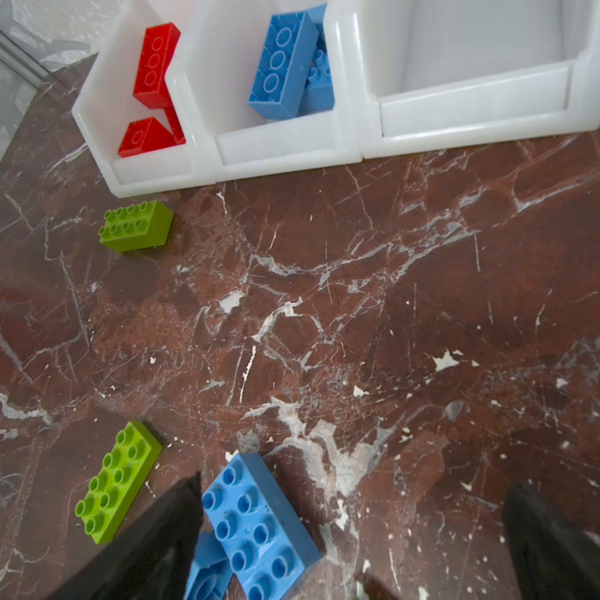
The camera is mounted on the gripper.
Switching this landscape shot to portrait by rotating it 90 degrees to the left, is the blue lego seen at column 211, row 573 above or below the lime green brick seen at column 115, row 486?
Above.
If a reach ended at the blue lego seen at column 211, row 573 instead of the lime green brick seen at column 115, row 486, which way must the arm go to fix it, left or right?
Left.
